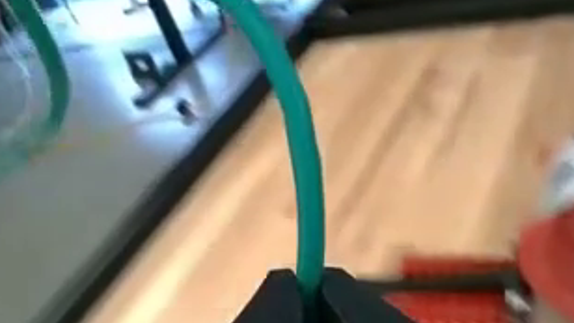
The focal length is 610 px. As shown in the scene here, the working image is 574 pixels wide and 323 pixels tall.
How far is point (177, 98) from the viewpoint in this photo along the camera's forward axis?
286.8 centimetres

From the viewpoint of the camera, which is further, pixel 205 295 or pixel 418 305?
pixel 205 295

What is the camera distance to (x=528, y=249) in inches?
10.30

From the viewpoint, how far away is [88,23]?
4364 millimetres

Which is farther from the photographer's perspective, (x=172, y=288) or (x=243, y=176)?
(x=243, y=176)

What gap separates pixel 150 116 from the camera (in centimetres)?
279.7

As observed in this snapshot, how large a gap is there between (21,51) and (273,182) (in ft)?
14.969

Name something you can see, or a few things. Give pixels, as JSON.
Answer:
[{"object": "green cord", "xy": [306, 260]}]

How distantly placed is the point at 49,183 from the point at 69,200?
26.7 cm

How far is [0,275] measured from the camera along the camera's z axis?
81.94 inches

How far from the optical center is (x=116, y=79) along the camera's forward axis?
3343 mm

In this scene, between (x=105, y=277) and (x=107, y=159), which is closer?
(x=105, y=277)

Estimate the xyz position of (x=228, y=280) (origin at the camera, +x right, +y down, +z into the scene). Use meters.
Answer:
(-0.039, 0.078, 0.391)

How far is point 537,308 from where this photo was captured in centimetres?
30.0

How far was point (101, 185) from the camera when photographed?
2389 mm

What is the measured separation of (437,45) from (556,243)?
331 mm

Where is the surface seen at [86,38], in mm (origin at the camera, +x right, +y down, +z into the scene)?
(-1388, -846, 4129)

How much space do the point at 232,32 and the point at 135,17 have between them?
1038 mm
